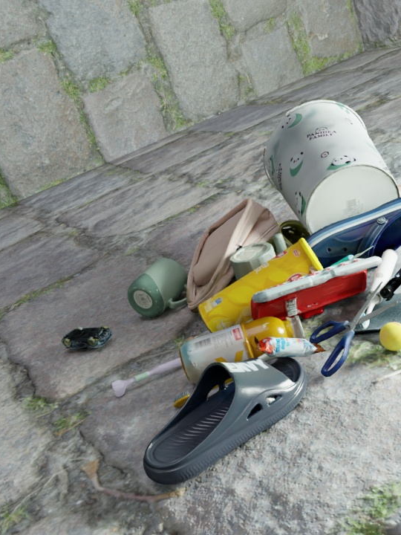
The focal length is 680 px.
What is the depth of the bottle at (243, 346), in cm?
103.8
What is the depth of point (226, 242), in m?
1.264
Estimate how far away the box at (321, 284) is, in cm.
107.3
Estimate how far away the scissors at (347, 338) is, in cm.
99.0
